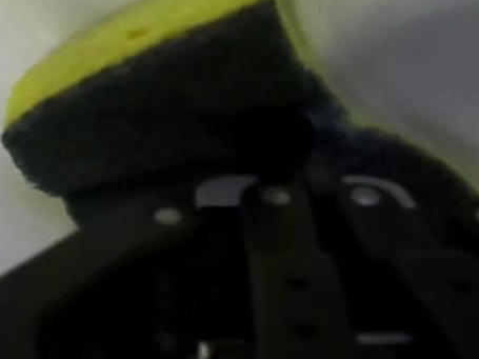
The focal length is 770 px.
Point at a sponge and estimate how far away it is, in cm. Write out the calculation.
Location: (152, 98)
Opposite edges: (122, 10), (189, 164)
Size in pixels = sqrt((189 - 122)**2 + (164 - 10)**2) = 168 px
Physical size ~ 3.6 cm
Depth = focal length * physical size / size in pixels = 770 * 3.6 / 168 = 16.5 cm
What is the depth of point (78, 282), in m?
0.103
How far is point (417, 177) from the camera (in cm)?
15.6
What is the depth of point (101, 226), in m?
0.117
